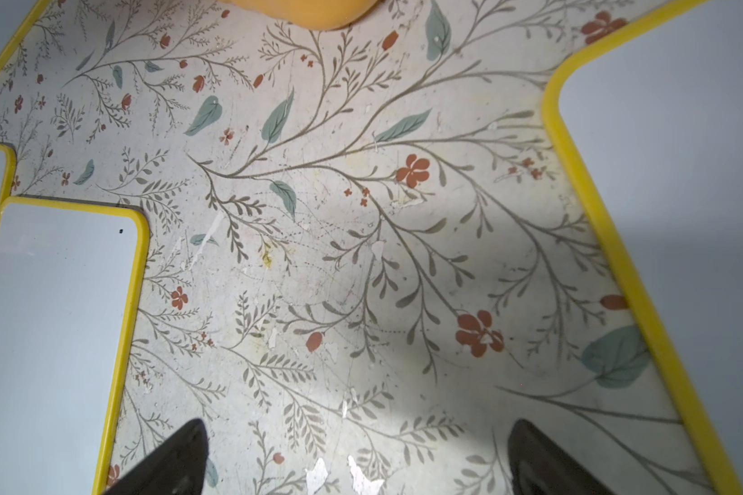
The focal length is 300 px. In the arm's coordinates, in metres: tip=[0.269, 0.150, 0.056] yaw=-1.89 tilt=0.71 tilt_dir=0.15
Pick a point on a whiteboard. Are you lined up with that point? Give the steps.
Whiteboard: at (50, 346)
Going straight down, the gripper lands at: (400, 400)
Offset right in the image: about -0.285 m
Offset up in the image: about 0.010 m
Image right, in the arm's axes = (cos(yaw), sin(yaw)) = (cos(-1.89), sin(-1.89)) = (-0.314, -0.949)
Image up, in the arm's axes = (-sin(yaw), cos(yaw)) = (0.949, -0.314)
Move = offset right * image right + offset up * image up = -0.285 * (-0.314, -0.949) + 0.010 * (0.949, -0.314) = (0.099, 0.267) m
New position = tip + move = (0.269, 0.150) + (0.099, 0.267) = (0.368, 0.417) m
Distance to move = sqrt(0.099^2 + 0.267^2) = 0.285 m
Lined up (within 0.02 m)? 0.285 >= 0.02, so no
